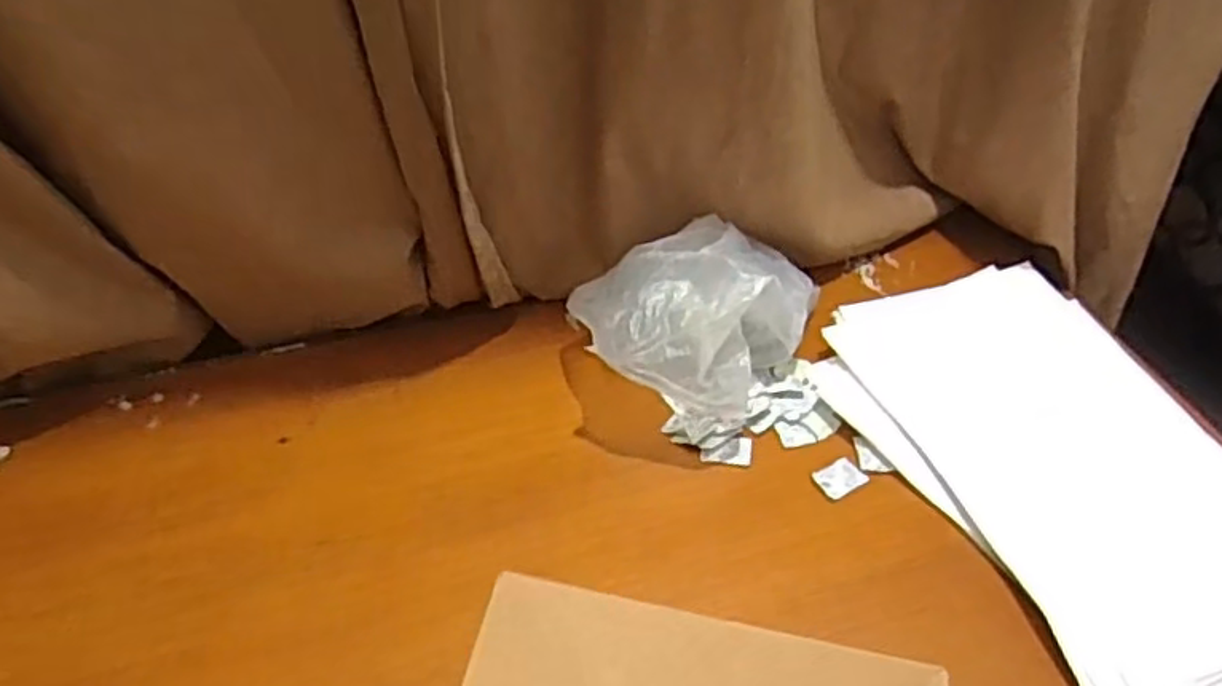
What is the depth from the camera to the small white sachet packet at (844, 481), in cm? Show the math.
Opposite edges: (820, 490), (857, 467)
Real span across the line of sight ≈ 3.7 cm
Apparent span = sqrt((857 - 820)^2 + (490 - 467)^2) = 44 px
Focal length ≈ 910 px
Depth = focal length * real span / apparent span = 910 * 3.7 / 44 = 76.5 cm
